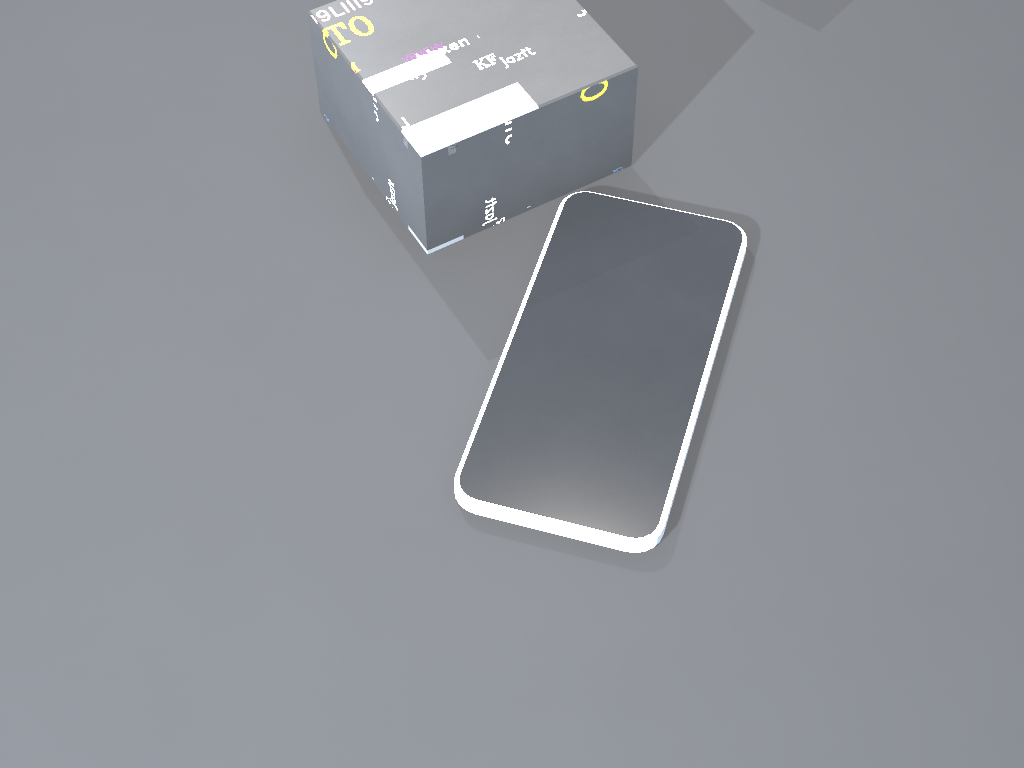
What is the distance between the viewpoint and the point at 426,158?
647 millimetres

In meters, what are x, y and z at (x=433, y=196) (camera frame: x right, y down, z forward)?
(-0.030, -0.072, 0.664)

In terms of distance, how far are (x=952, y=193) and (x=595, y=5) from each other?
0.603ft

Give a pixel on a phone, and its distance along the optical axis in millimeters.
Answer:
(604, 373), 642 millimeters

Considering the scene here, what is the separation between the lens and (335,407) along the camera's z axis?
2.110ft

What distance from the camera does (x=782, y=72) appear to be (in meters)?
0.752

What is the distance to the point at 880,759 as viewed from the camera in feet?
1.825

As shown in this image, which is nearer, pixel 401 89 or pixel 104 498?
pixel 104 498

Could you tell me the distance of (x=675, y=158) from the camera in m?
0.720

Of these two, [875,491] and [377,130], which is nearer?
[875,491]

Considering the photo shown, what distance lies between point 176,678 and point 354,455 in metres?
0.105

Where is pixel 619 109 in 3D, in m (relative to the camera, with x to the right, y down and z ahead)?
(0.043, -0.109, 0.687)

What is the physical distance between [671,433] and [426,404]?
0.092 m

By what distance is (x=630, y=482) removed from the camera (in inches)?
24.09

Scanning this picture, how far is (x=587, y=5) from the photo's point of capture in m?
0.779

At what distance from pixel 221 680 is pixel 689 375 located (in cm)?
20.2

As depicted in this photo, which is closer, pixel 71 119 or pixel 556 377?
pixel 556 377

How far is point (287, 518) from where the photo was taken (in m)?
0.613
